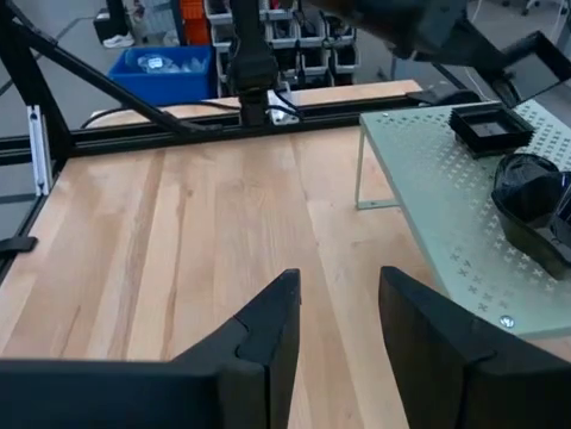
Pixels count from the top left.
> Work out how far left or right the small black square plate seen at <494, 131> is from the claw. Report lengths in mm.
189 millimeters to the right
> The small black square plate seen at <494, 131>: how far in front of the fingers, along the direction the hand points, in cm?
About 30.0 centimeters
